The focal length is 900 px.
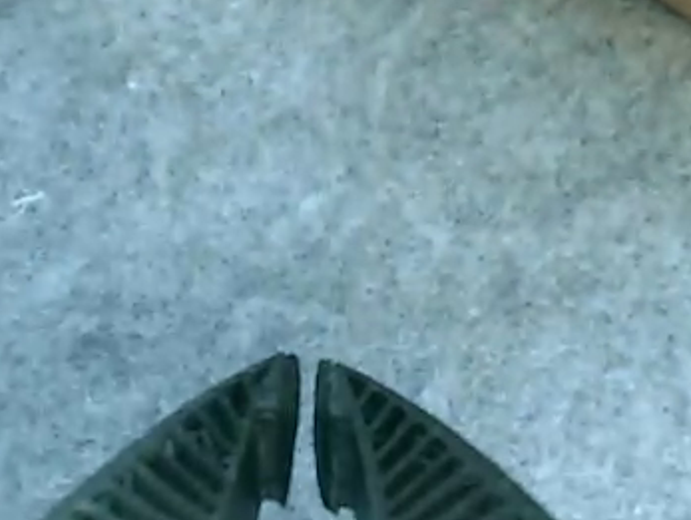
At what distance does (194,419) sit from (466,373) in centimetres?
4.8

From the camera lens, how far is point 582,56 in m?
0.147

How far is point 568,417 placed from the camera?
0.460 ft

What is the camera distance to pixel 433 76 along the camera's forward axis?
0.149 meters

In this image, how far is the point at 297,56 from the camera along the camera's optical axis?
0.152 m

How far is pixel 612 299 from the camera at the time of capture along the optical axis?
14.2 cm

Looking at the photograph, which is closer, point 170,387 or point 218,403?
point 218,403

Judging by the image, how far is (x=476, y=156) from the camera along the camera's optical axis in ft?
0.482

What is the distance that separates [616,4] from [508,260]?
47mm

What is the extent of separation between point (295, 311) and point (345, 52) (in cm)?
4.5

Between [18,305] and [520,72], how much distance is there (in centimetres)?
9.2

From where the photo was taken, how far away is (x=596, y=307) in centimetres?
14.2

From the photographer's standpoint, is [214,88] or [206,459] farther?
[214,88]

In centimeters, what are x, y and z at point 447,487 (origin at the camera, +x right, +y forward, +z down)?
(1.1, 10.2, 2.5)

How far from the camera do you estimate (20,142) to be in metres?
0.155

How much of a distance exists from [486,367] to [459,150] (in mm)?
36

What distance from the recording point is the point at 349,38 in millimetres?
152

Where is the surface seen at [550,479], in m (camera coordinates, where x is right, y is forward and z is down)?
(0.032, 0.139, 0.034)

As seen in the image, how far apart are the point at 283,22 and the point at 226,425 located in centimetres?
7.3

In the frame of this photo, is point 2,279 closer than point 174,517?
No

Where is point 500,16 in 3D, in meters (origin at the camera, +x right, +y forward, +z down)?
(0.026, 0.149, -0.041)
